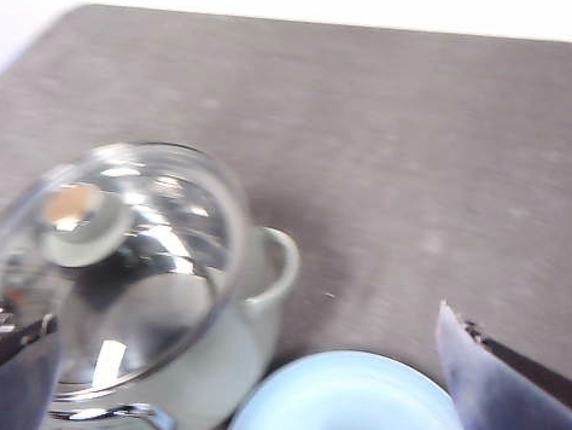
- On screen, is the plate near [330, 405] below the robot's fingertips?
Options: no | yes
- yes
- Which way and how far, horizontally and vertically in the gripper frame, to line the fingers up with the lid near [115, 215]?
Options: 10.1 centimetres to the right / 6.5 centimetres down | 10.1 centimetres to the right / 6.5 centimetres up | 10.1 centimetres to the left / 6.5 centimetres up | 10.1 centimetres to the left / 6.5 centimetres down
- 10.1 centimetres to the left / 6.5 centimetres down
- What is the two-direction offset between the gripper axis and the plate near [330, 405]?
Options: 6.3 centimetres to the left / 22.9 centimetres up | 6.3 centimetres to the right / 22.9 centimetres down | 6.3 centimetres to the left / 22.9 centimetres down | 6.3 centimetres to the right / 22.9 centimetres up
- 6.3 centimetres to the right / 22.9 centimetres down
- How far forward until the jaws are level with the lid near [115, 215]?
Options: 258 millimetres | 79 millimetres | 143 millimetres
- 258 millimetres
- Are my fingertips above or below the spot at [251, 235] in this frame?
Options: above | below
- below
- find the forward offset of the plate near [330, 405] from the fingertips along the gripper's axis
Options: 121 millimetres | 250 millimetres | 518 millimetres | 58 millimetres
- 250 millimetres
